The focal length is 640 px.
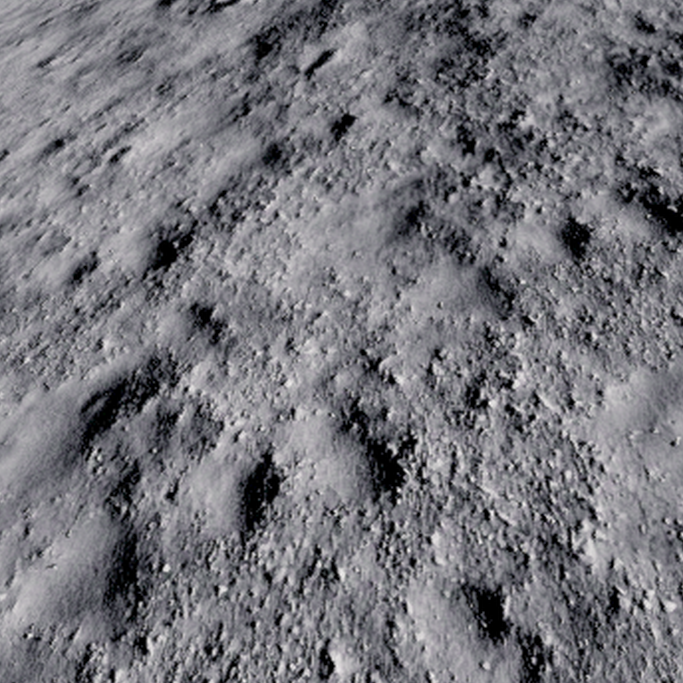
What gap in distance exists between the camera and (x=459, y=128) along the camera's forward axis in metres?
8.49

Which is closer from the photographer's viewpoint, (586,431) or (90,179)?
(586,431)

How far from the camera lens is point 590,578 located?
175 inches

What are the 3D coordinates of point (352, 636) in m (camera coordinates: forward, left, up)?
(4.56, -0.09, -1.97)

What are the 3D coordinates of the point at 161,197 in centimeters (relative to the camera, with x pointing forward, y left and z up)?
(874, 245, 202)

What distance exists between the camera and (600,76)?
8.69m

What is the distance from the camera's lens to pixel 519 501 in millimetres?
4906

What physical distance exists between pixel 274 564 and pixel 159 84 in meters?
9.38

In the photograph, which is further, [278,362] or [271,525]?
[278,362]

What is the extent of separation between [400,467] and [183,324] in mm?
2984

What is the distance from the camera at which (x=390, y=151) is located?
8.42 m

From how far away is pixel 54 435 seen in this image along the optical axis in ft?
20.7

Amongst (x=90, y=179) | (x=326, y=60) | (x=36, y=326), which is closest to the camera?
(x=36, y=326)

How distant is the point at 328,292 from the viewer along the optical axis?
22.4ft

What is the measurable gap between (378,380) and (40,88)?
404 inches

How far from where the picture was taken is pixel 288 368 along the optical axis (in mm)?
6246

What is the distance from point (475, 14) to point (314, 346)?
7943mm

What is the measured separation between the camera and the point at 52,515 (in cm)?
572

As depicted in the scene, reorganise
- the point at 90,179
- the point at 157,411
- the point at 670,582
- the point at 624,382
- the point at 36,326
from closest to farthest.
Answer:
the point at 670,582 → the point at 624,382 → the point at 157,411 → the point at 36,326 → the point at 90,179

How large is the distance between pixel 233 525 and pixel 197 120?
23.4 ft

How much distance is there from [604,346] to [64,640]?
4890 mm

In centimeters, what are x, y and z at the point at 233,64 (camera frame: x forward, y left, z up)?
(1130, 196, 512)

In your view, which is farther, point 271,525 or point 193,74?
point 193,74
